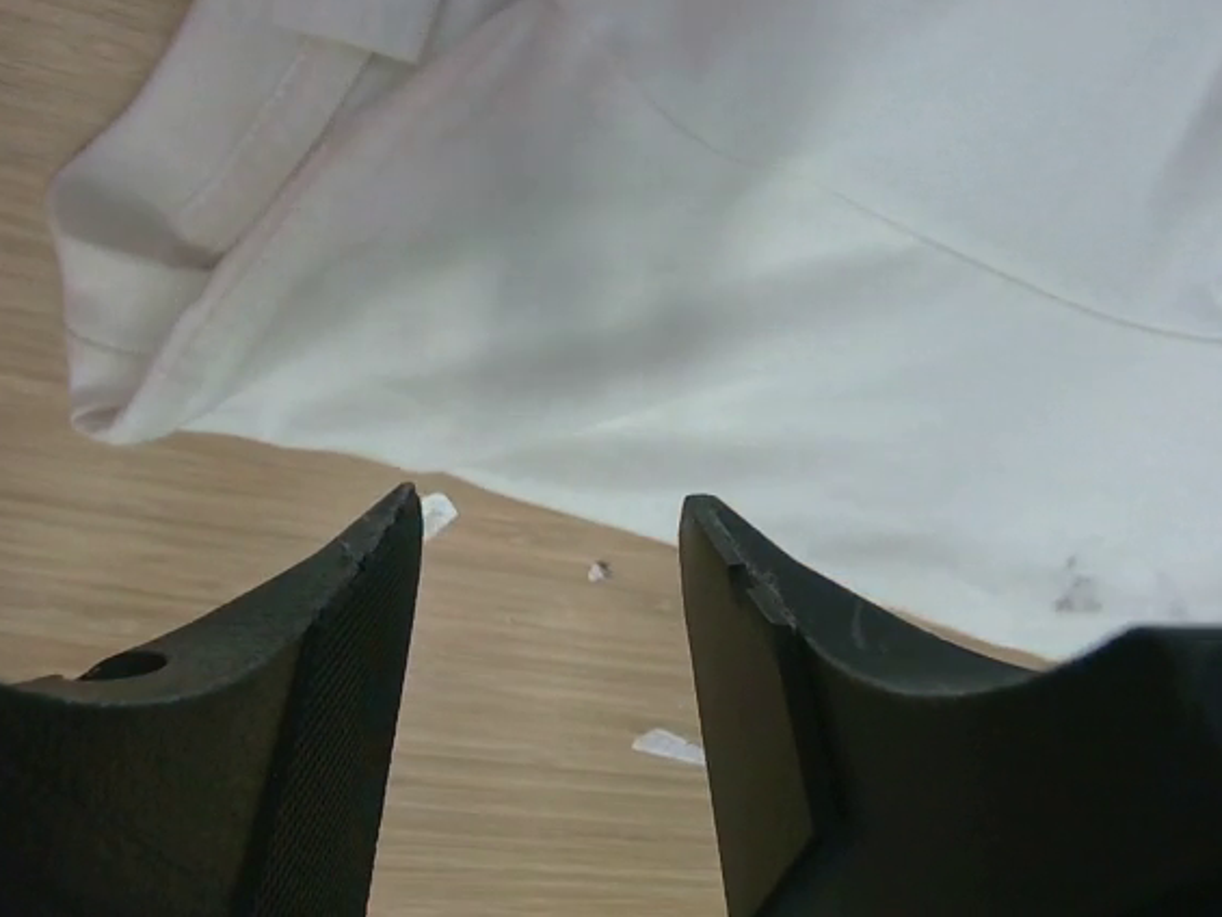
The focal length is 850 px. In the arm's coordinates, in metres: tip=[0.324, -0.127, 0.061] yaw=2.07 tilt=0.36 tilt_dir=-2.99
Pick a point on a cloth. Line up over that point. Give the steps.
Cloth: at (829, 204)
Going straight down, the gripper lands at: (531, 383)
Gap right in the picture ~ 0.060 m
Gap up in the picture ~ 0.039 m
Picture right, in the arm's axes = (cos(yaw), sin(yaw)) = (cos(2.07), sin(2.07)) = (-0.479, 0.878)
Picture up, in the arm's axes = (-sin(yaw), cos(yaw)) = (-0.878, -0.479)
Move = gap right * picture right + gap up * picture up = 0.060 * (-0.479, 0.878) + 0.039 * (-0.878, -0.479) = (-0.063, 0.034) m
Goal = tip + move = (0.324, -0.127) + (-0.063, 0.034) = (0.261, -0.093) m
Length of the move = sqrt((-0.063)**2 + 0.034**2) = 0.072 m
Already lined up (within 0.02 m)? 0.072 >= 0.02, so no
